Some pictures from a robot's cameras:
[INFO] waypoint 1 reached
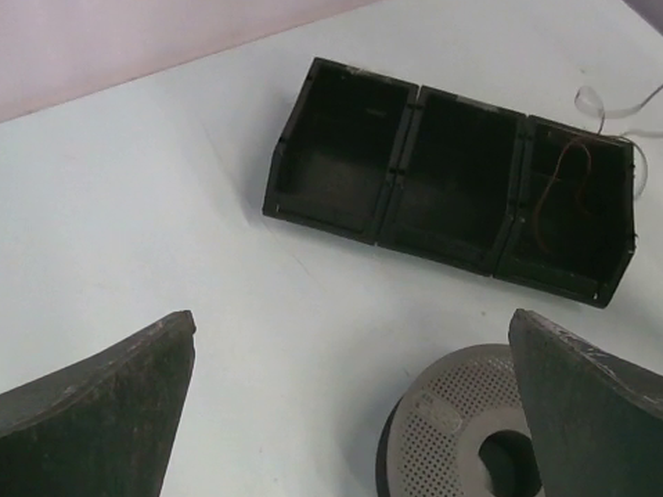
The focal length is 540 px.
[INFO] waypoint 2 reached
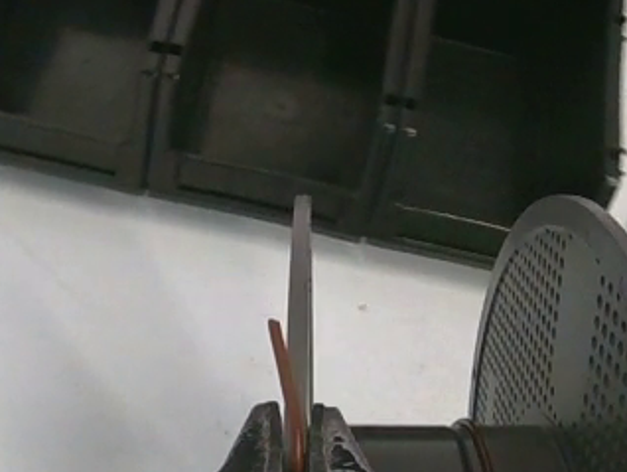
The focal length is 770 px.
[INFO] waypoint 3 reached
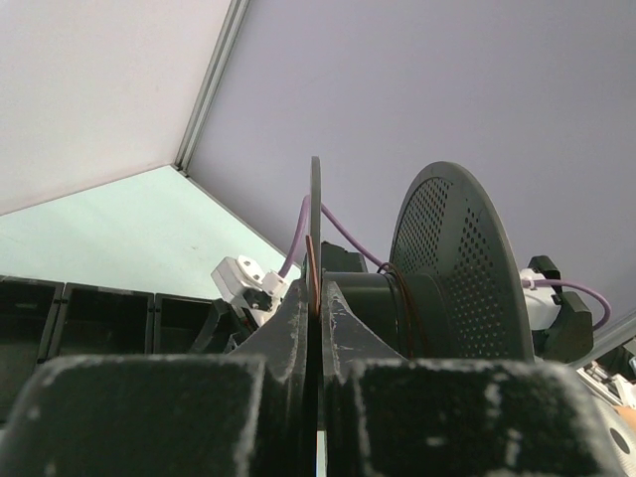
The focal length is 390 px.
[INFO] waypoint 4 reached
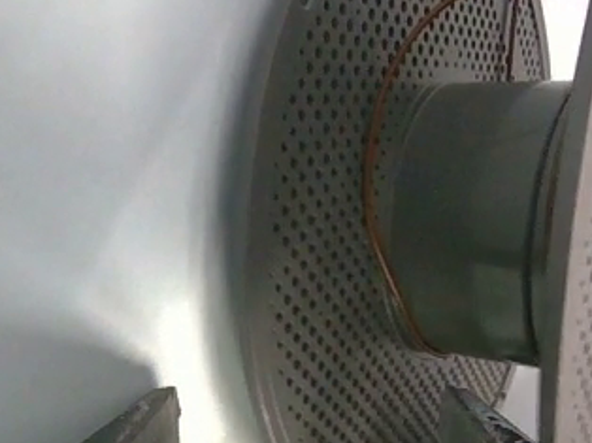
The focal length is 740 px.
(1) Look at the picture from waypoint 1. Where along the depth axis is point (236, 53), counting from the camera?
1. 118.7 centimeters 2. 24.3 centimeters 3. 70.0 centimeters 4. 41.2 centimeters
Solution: 3
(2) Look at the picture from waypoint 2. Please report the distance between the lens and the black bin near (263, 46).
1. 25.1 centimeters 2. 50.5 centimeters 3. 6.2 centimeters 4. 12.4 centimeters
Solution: 2
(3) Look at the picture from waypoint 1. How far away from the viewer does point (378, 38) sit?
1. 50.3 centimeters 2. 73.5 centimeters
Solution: 2
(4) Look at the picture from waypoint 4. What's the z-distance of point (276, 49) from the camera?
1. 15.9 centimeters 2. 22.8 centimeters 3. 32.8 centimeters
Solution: 1
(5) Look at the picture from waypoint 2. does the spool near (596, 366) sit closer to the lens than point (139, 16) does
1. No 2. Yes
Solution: 2
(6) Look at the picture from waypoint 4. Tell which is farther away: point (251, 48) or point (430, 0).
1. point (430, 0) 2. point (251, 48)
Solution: 1
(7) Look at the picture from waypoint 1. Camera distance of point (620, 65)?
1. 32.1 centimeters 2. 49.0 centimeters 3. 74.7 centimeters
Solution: 3
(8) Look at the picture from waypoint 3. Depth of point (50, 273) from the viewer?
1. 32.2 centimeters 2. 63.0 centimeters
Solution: 2
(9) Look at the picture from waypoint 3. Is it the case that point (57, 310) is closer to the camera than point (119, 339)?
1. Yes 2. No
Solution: 1
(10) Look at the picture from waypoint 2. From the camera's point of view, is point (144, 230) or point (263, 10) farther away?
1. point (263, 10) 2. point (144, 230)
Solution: 1
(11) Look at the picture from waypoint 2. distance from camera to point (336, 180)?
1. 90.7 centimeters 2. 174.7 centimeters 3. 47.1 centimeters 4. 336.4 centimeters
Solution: 3
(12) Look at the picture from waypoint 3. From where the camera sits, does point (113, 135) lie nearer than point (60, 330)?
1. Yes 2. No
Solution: 2
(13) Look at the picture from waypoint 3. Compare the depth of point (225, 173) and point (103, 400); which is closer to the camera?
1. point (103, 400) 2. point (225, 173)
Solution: 1
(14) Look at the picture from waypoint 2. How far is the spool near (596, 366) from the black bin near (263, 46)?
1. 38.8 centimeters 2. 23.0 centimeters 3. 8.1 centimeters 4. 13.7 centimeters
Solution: 1
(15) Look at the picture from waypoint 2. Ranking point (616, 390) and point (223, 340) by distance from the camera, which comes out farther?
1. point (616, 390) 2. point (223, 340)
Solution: 2
